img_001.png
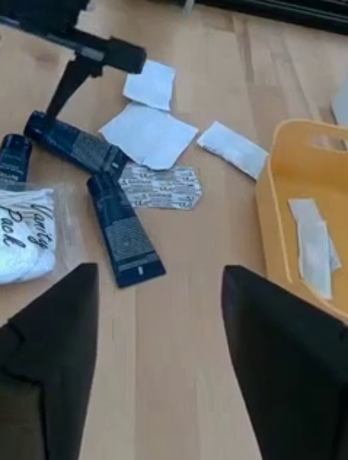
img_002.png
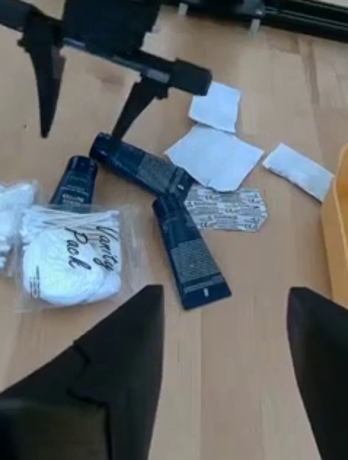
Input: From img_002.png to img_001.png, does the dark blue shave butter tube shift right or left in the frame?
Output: left
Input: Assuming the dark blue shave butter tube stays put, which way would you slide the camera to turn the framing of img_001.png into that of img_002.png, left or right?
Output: left
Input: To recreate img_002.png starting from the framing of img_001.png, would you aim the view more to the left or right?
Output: left
